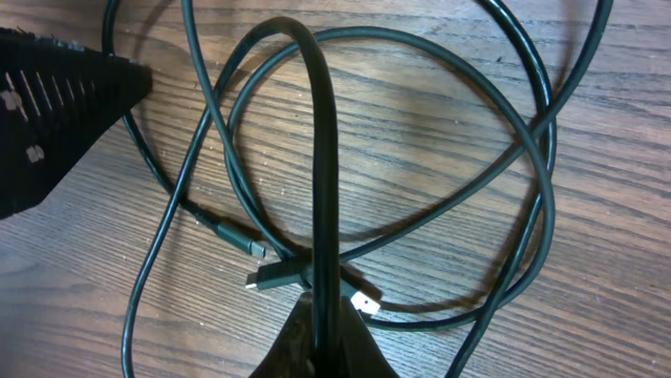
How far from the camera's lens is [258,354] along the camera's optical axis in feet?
0.646

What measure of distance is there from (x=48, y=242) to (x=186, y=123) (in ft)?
0.472

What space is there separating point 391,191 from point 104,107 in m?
0.135

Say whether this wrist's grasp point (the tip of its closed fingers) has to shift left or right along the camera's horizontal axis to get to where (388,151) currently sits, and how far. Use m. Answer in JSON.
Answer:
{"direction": "right", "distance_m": 0.025}

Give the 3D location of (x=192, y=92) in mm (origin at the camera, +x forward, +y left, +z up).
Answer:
(172, 71, 48)

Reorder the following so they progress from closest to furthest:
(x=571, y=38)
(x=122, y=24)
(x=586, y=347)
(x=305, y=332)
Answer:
(x=305, y=332) < (x=571, y=38) < (x=586, y=347) < (x=122, y=24)

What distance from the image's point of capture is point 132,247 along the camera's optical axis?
206mm

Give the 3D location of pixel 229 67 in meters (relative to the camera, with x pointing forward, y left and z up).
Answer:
(0.159, 0.049, 0.056)

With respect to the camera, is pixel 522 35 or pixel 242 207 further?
pixel 242 207

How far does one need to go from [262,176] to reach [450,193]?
9.0cm

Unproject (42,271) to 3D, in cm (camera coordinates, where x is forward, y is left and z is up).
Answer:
(23.5, 20.3, -5.9)

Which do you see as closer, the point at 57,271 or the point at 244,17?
the point at 244,17

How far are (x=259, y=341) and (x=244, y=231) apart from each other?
0.067m

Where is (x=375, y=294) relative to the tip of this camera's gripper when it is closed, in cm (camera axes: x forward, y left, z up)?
(7.3, -2.2, -1.8)

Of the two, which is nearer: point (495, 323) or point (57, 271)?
point (495, 323)

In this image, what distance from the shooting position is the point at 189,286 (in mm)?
200

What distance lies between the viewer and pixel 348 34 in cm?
14.3

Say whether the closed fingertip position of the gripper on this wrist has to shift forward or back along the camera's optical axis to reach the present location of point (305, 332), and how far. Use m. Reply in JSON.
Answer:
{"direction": "back", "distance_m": 0.024}

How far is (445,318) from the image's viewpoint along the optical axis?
6.32 inches

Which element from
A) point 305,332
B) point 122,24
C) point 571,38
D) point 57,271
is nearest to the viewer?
point 305,332

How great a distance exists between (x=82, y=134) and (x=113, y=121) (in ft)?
0.056

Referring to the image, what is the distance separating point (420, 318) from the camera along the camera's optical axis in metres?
0.164

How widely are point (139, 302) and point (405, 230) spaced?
0.176 metres

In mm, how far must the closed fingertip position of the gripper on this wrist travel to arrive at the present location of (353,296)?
75

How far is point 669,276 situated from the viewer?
0.431 feet

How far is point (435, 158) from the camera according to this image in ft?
0.478

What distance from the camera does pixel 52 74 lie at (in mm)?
127
